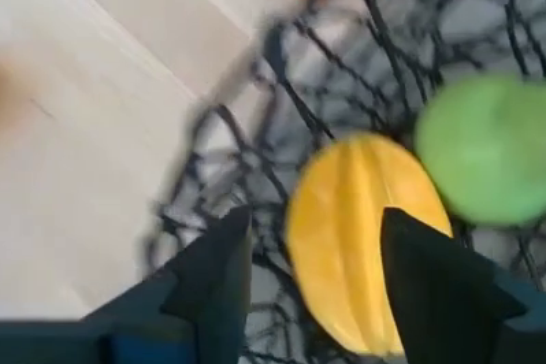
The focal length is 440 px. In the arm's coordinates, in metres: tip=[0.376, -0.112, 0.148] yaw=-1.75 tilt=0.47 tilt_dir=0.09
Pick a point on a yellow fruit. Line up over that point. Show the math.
Yellow fruit: at (363, 237)
Going straight down, the gripper lands at: (323, 216)
Gap right in the picture ≈ 0.017 m
Gap up in the picture ≈ -0.008 m
Picture right, in the arm's axes = (cos(yaw), sin(yaw)) = (cos(-1.75), sin(-1.75)) = (-0.178, -0.984)
Picture up, in the arm's axes = (-sin(yaw), cos(yaw)) = (0.984, -0.178)
Move = gap right × picture right + gap up × picture up = 0.017 × (-0.178, -0.984) + (-0.008) × (0.984, -0.178) = (-0.011, -0.015) m
Goal = tip + move = (0.376, -0.112) + (-0.011, -0.015) = (0.365, -0.127) m
Distance to move = √((-0.011)² + (-0.015)²) = 0.019 m
Lined up to begin with (within 0.02 m)? 0.019 < 0.02, so yes
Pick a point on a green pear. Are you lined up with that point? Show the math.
Green pear: at (515, 144)
Going straight down, the gripper lands at: (323, 216)
Gap right in the picture ≈ 0.079 m
Gap up in the picture ≈ 0.030 m
Picture right, in the arm's axes = (cos(yaw), sin(yaw)) = (cos(-1.75), sin(-1.75)) = (-0.178, -0.984)
Picture up, in the arm's axes = (-sin(yaw), cos(yaw)) = (0.984, -0.178)
Move = gap right × picture right + gap up × picture up = 0.079 × (-0.178, -0.984) + 0.030 × (0.984, -0.178) = (0.015, -0.083) m
Goal = tip + move = (0.376, -0.112) + (0.015, -0.083) = (0.391, -0.195) m
Distance to move = √(0.015² + (-0.083)²) = 0.084 m
Lined up (within 0.02 m)? 0.084 ≥ 0.02, so no
